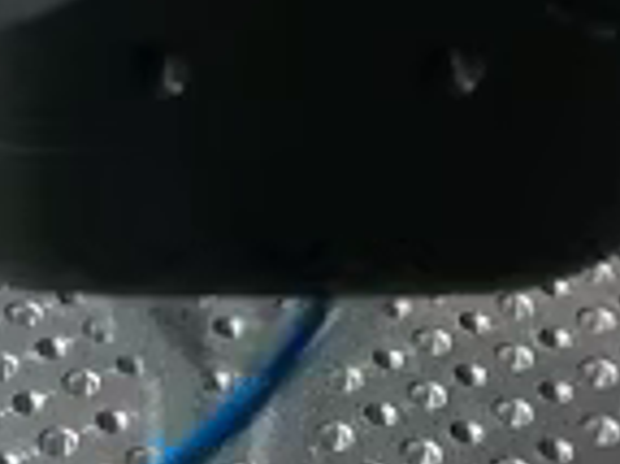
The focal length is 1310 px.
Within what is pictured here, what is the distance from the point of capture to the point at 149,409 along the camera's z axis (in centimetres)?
30.2

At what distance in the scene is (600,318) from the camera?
0.356 m

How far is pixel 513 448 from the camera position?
1.018 feet

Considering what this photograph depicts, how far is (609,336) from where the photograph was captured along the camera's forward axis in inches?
13.73

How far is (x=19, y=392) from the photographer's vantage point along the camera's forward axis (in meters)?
0.300

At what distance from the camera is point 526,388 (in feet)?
1.077

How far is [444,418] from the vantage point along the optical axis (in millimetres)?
314

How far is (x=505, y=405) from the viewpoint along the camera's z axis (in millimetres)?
324
